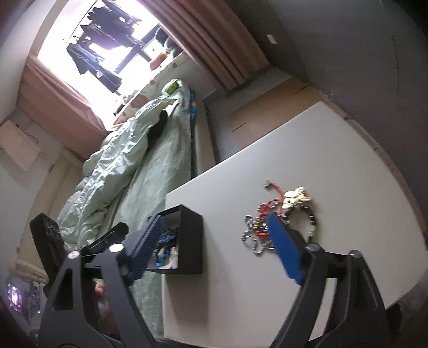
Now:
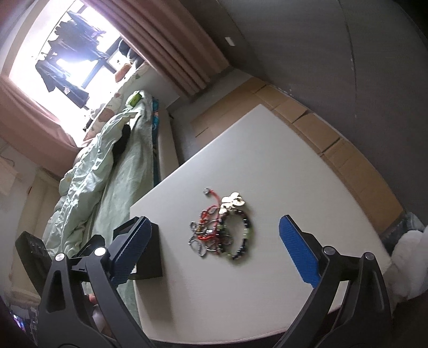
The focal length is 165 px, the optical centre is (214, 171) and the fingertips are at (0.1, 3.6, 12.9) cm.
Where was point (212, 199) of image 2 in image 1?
[273, 192]
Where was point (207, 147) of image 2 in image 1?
[264, 139]
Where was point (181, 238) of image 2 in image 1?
[232, 233]
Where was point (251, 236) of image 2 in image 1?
[317, 235]
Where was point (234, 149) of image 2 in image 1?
[296, 143]
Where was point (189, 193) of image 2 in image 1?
[244, 185]
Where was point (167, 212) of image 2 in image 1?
[214, 202]
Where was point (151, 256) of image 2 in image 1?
[190, 249]
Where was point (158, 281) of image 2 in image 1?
[195, 278]
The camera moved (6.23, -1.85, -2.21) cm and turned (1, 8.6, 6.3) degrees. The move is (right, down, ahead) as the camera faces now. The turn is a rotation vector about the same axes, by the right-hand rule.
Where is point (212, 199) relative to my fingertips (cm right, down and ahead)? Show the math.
Same point in image 1: (273, 192)
Lens distortion: too large to triangulate
Depth by eye ≈ 28.3 cm
Right of the camera = (x − centre x) × depth ÷ focal length = (212 − 214) × 28.3 ÷ 165 = -0.3 cm
Down from the camera = (y − centre y) × depth ÷ focal length = (199 − 171) × 28.3 ÷ 165 = 4.8 cm
From the fingertips = (right, down, depth) − fingertips = (-0.3, 4.8, 28.3) − (0.1, 3.6, 12.9) = (-0.4, 1.2, 15.4) cm
Between the fingers? no
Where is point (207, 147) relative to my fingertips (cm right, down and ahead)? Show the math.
Same point in image 1: (264, 139)
Lens distortion: too large to triangulate
Depth by eye ≈ 35.5 cm
Right of the camera = (x − centre x) × depth ÷ focal length = (207 − 214) × 35.5 ÷ 165 = -1.5 cm
Down from the camera = (y − centre y) × depth ÷ focal length = (147 − 171) × 35.5 ÷ 165 = -5.2 cm
From the fingertips = (right, down, depth) − fingertips = (-1.5, -5.2, 35.5) − (0.1, 3.6, 12.9) = (-1.6, -8.8, 22.6) cm
Between the fingers? no
